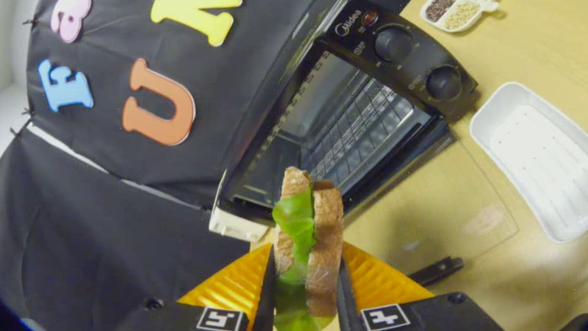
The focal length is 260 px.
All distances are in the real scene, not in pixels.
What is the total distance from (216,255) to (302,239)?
1.135 metres

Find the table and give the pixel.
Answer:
(579,38)

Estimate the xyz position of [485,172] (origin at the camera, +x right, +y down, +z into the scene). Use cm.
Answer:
(19.2, 1.3, 19.7)

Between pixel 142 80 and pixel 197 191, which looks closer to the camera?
pixel 142 80

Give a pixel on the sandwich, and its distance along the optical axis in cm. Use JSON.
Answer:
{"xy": [307, 239], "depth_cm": 11.0}

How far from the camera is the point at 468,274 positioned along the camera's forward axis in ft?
0.552

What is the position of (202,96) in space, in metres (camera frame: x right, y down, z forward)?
(-0.287, -0.239, 0.709)

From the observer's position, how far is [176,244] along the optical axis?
994 mm

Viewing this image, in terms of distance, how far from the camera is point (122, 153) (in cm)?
81.2

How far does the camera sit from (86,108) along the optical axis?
2.275 feet

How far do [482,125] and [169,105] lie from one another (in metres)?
0.825

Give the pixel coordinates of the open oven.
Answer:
(338, 115)

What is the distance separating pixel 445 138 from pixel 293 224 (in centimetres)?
22.3

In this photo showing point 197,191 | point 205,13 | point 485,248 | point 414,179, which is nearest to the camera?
point 485,248

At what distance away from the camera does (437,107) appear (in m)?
0.233

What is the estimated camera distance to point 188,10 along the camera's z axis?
51.6 cm

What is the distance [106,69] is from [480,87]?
3.265 feet

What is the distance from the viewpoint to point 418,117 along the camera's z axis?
0.256 m

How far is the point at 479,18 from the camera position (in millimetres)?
226

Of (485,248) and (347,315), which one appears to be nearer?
(347,315)
